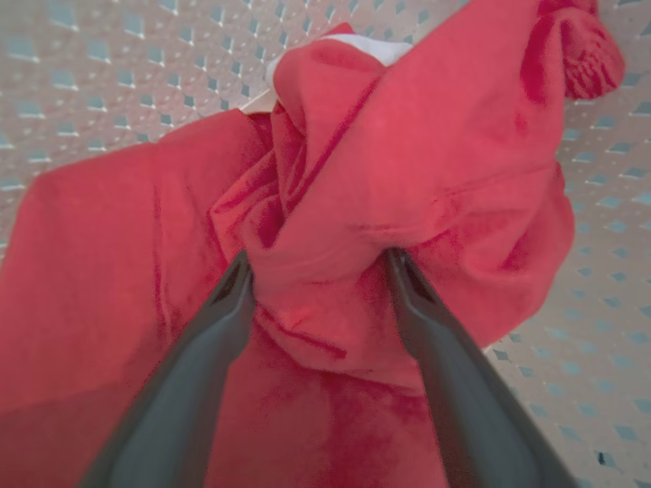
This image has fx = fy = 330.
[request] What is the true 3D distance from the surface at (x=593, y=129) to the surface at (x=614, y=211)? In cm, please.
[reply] approximately 3.6 centimetres
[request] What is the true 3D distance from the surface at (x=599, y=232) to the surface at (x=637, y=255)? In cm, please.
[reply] approximately 1.6 centimetres
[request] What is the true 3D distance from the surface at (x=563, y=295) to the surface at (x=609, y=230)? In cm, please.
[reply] approximately 3.8 centimetres
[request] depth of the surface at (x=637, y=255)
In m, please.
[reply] approximately 0.128 metres
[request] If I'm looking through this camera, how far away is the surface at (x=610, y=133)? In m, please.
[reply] approximately 0.117 metres
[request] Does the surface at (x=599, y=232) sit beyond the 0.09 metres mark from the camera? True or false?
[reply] true
